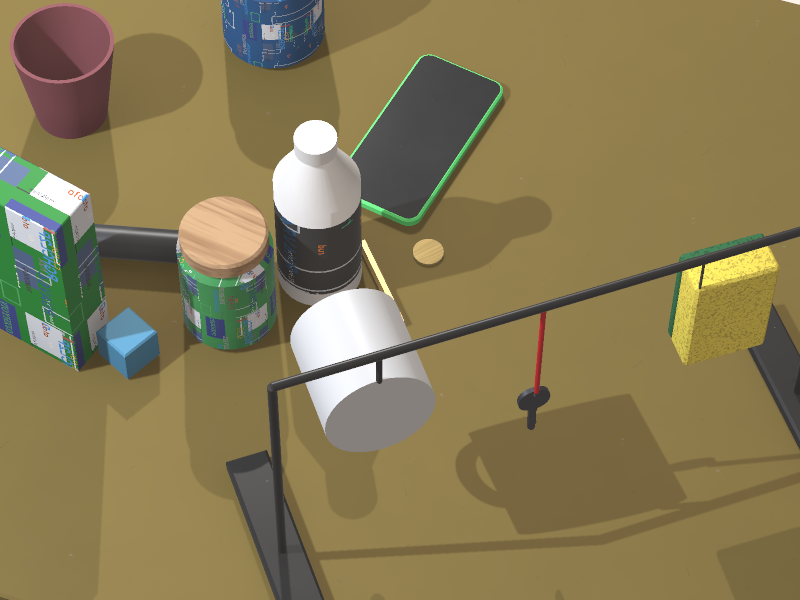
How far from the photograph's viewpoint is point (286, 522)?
5.999 ft

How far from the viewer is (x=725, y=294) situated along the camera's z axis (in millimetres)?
1743

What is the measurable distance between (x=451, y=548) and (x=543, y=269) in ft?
0.801

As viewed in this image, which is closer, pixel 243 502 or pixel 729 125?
pixel 243 502

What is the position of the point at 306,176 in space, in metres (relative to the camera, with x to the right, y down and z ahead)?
(-0.064, -0.085, 1.841)

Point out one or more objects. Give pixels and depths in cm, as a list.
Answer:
- sponge [723,303]: 175.1 cm
- cup [65,67]: 204.3 cm

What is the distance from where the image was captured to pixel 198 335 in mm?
1914

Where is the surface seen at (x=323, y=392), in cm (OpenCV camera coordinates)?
(-4.9, 5.9, 170.3)

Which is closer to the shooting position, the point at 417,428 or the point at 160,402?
the point at 417,428

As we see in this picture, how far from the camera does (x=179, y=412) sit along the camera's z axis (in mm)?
1892

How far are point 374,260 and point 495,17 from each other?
0.843ft

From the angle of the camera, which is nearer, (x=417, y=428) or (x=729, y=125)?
(x=417, y=428)

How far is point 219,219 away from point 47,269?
0.415 ft

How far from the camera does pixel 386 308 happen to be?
5.682 ft

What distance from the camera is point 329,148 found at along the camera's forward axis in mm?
1824

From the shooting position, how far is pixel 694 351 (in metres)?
1.790

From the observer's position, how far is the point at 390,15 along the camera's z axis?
2101 mm

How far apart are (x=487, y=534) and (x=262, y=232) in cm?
26.0
